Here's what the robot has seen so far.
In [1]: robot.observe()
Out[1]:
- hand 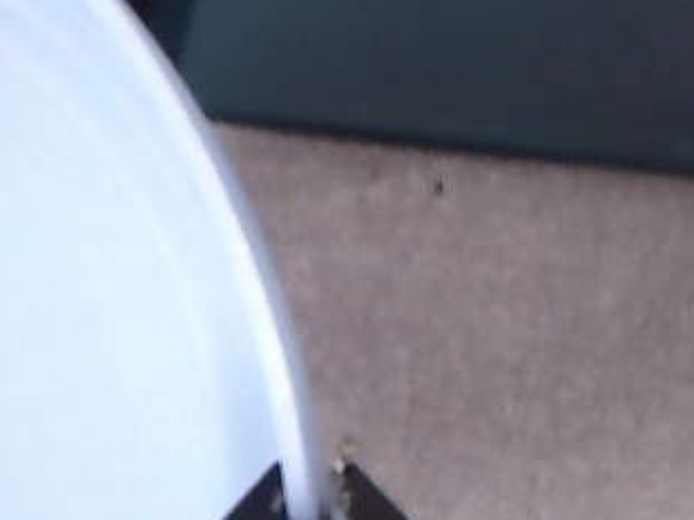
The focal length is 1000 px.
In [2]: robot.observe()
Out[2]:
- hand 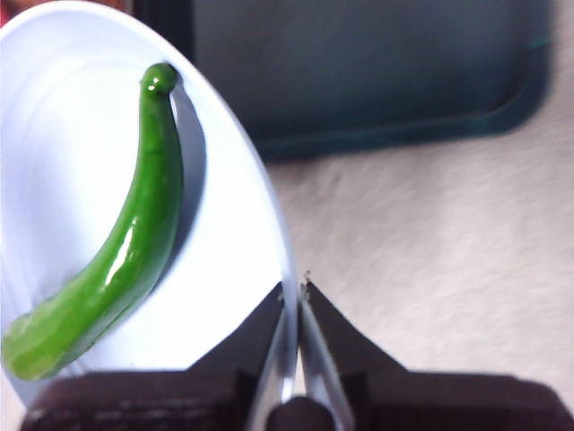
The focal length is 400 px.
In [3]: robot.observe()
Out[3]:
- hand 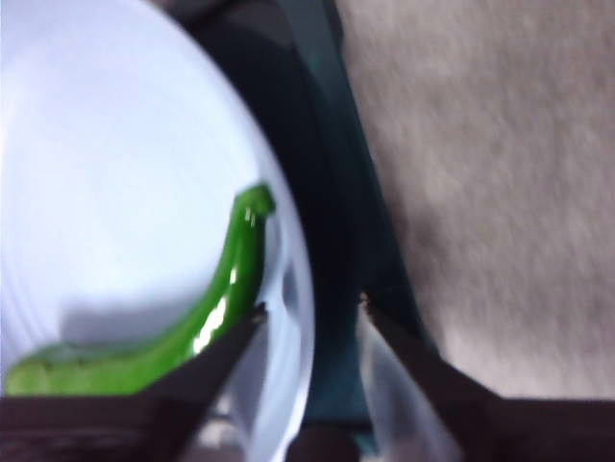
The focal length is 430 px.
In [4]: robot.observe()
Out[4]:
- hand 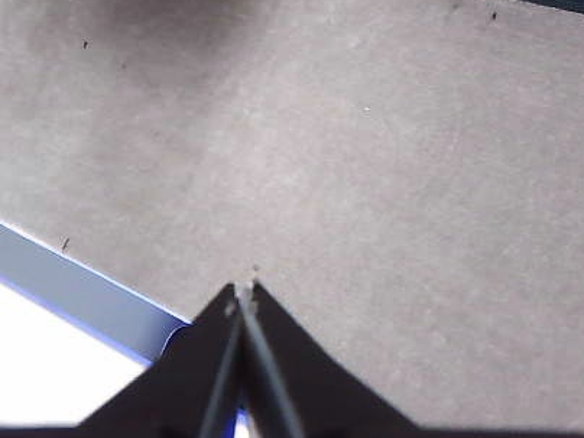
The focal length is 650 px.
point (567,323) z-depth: 369 millimeters
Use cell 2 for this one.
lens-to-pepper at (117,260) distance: 145 millimeters
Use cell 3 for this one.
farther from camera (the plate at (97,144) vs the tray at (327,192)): the plate
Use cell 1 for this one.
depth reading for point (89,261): 146 millimeters
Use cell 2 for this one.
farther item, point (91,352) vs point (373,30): point (373,30)
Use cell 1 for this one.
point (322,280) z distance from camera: 358 millimeters
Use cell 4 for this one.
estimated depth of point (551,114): 389 millimeters
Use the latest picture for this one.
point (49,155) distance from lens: 486 millimeters
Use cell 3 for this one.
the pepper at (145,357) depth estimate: 146 millimeters
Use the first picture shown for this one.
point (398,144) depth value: 364 millimeters
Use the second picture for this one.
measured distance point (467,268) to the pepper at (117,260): 165 millimeters
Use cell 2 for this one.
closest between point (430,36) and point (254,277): point (254,277)
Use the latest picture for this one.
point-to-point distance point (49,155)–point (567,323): 367 millimeters
